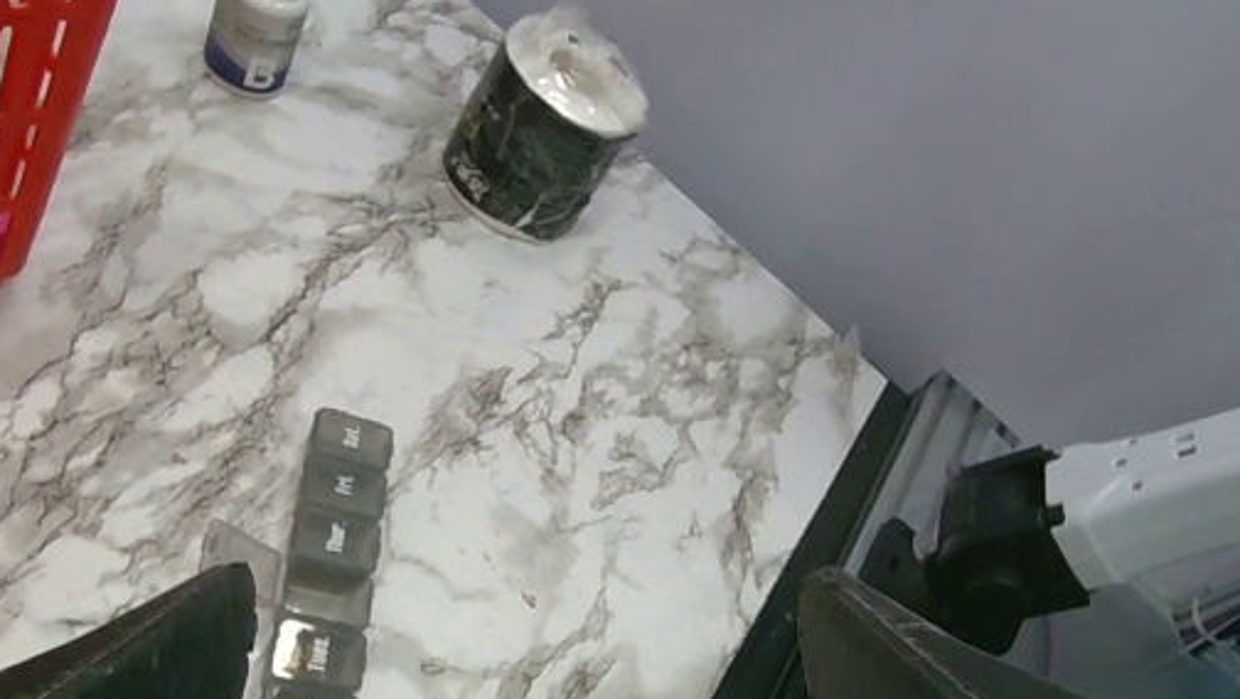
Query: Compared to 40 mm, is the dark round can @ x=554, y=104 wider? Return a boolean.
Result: true
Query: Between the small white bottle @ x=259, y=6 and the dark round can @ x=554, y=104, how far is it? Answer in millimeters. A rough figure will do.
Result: 178 mm
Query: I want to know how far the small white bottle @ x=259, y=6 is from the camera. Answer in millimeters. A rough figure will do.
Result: 549 mm
